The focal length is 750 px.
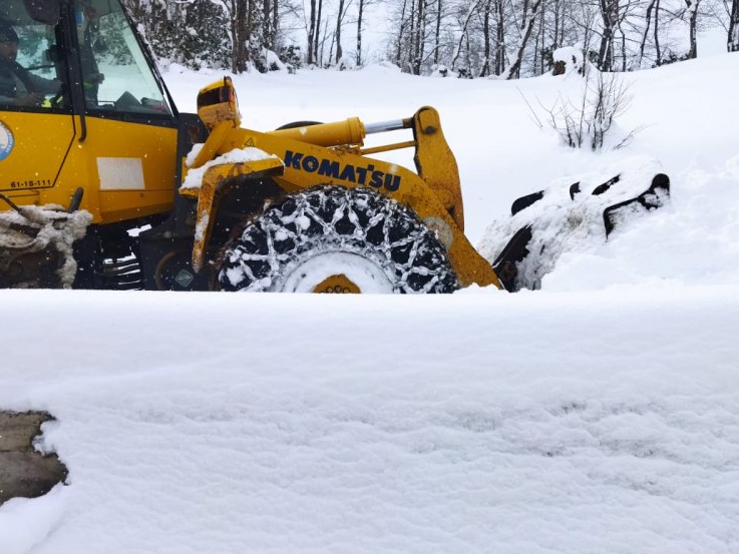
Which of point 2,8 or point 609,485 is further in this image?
point 2,8

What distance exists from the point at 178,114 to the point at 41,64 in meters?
0.79

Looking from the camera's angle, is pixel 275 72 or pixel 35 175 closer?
pixel 35 175

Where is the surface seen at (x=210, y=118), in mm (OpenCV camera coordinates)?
(-856, -854, 4049)

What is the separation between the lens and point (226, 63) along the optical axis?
22.9 meters

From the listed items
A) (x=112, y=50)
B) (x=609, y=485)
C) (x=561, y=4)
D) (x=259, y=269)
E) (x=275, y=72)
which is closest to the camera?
(x=609, y=485)

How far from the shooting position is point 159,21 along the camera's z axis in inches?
881

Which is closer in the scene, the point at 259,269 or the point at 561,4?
the point at 259,269

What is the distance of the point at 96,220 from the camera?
4335mm

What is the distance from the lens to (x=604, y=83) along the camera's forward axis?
9.83 m

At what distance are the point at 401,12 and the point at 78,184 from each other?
117 feet

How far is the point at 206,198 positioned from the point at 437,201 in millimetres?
1277

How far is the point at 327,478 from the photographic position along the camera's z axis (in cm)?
198

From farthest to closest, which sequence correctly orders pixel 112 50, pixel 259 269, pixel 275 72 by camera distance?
pixel 275 72, pixel 112 50, pixel 259 269

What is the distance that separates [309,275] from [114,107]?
1.62m

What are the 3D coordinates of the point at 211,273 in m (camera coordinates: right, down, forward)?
(-0.82, -0.02, 3.95)

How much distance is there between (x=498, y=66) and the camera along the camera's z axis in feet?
113

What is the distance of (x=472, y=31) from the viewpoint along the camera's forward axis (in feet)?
119

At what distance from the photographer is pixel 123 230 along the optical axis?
4739 mm

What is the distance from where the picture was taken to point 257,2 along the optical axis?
23.0m

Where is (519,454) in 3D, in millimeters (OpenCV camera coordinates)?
(397, 467, 1984)

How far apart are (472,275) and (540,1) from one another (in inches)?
1059

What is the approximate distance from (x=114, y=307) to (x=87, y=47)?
260cm
